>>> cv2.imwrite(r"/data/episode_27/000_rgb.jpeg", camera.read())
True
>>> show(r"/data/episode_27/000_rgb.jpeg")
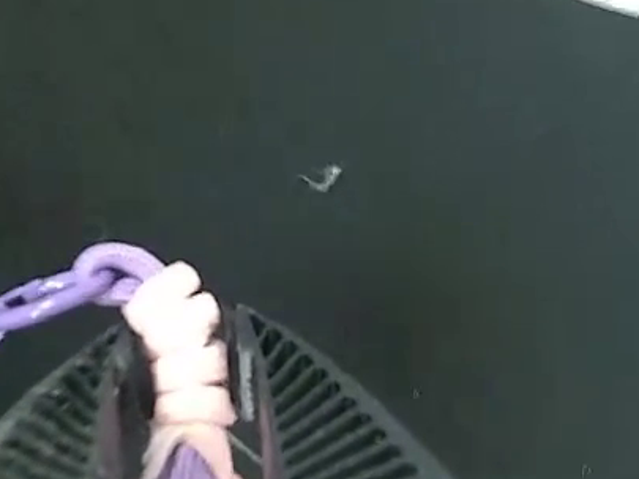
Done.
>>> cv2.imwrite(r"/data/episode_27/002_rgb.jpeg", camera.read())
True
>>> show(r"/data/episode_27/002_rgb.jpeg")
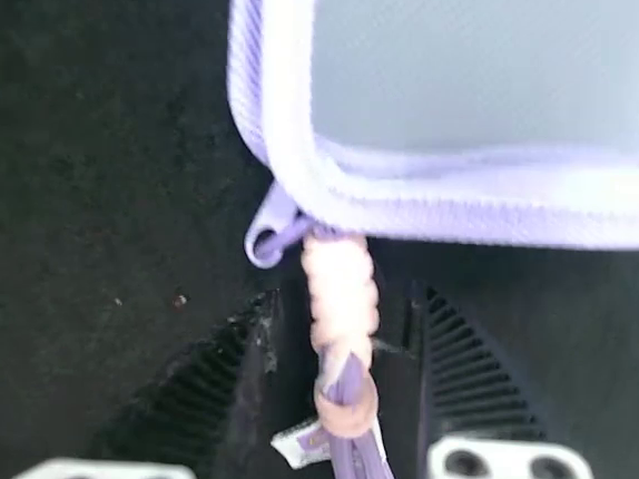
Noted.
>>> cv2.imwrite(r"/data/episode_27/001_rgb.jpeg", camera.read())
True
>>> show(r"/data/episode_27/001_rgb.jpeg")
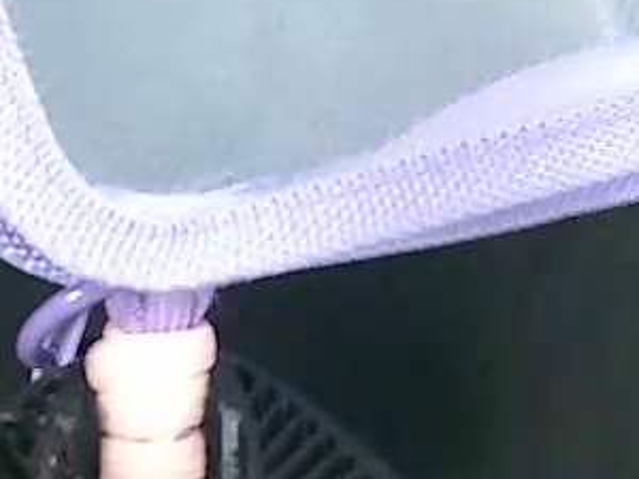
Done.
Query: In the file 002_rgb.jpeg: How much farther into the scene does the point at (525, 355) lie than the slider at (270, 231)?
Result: 4.2 cm
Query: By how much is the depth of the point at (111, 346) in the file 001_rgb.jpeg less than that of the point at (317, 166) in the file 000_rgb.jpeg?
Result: 22.6 cm
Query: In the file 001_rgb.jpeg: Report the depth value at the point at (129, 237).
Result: 10.9 cm
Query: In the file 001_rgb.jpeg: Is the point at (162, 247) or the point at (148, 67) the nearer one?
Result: the point at (162, 247)
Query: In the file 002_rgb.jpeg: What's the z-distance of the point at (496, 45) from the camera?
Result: 12.9 cm
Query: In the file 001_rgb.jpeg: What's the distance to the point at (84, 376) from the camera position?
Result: 12.7 cm
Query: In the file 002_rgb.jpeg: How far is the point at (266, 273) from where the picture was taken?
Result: 12.9 cm
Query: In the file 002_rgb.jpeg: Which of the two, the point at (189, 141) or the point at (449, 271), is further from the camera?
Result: the point at (449, 271)
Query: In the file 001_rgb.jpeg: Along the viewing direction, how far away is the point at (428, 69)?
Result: 21.9 cm
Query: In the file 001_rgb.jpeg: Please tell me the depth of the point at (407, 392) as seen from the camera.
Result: 24.8 cm
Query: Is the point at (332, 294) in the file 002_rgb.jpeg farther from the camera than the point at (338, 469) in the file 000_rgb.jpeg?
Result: yes
